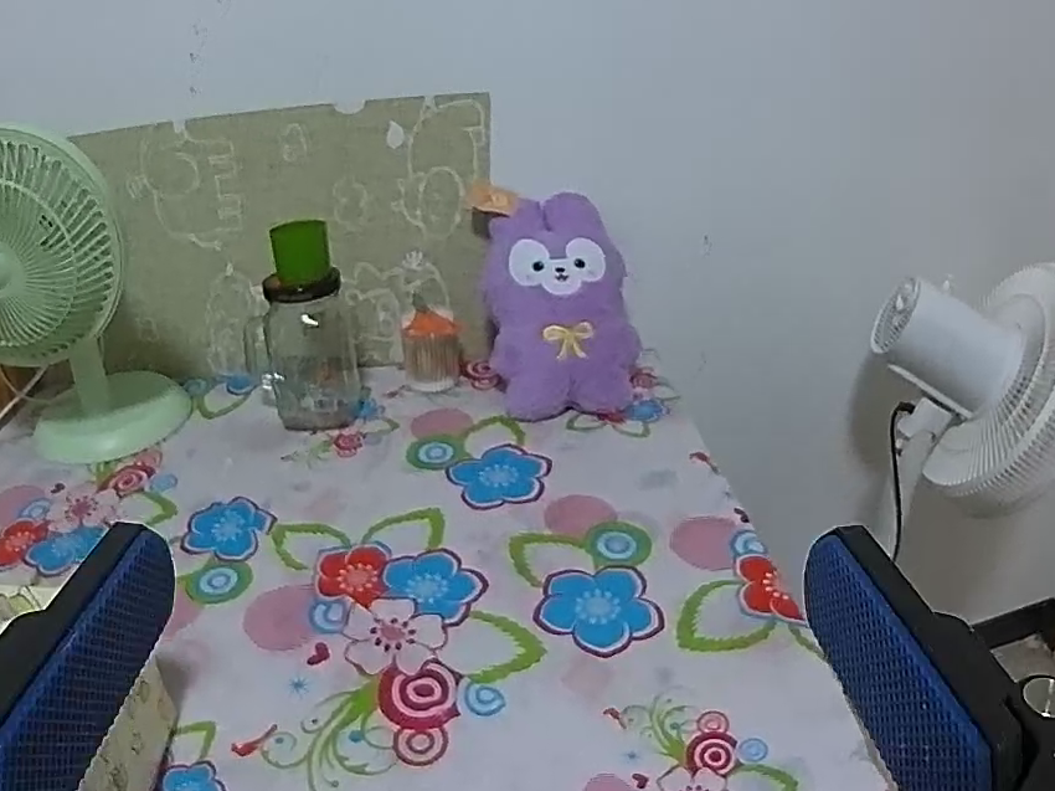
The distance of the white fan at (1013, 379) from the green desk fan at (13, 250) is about 0.947 metres.
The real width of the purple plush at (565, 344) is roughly 0.124 metres.
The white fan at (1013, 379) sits 0.656 metres from the camera.
